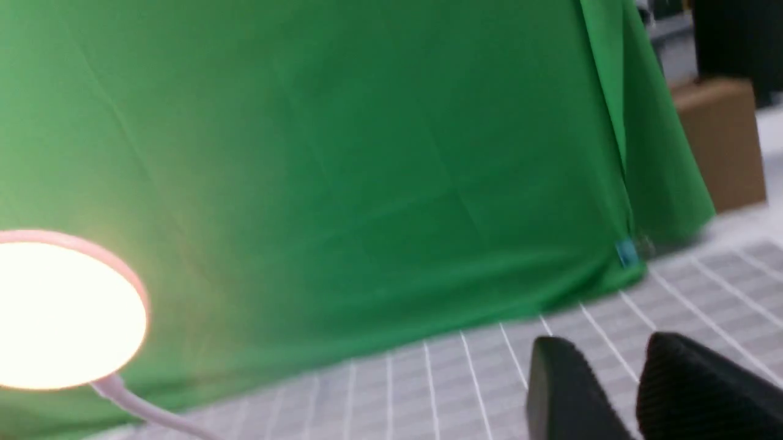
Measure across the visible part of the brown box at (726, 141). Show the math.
True span ~ 17.2 cm
Edge pixels: (708, 78), (745, 206)
Apparent span = sqrt((745 - 708)**2 + (206 - 78)**2) = 133 px
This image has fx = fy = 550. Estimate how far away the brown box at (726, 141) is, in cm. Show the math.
Depth = focal length * true span / apparent span = 550 * 17.2 / 133 = 71.1 cm
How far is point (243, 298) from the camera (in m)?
0.67
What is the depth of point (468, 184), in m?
0.63
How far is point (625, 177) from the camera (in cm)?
64.3
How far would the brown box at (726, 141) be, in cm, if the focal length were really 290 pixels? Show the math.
Depth = focal length * true span / apparent span = 290 * 17.2 / 133 = 37.5 cm
